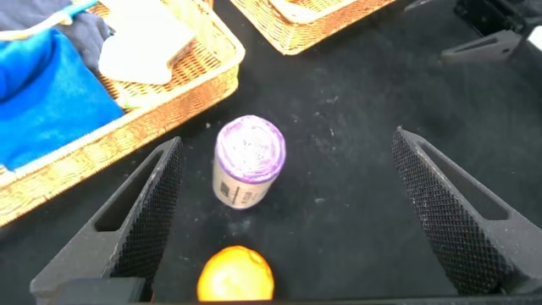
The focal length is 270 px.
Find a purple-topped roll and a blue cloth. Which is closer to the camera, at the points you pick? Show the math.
Purple-topped roll: at (251, 147), depth ≈ 23.7 cm
Blue cloth: at (57, 104), depth ≈ 27.4 cm
Comparison: 23.7 < 27.4
Closer: purple-topped roll
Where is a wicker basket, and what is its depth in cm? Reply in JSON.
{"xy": [201, 84], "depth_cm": 31.8}
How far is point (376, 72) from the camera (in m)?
0.469
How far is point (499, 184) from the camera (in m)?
0.420
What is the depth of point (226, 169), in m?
0.229
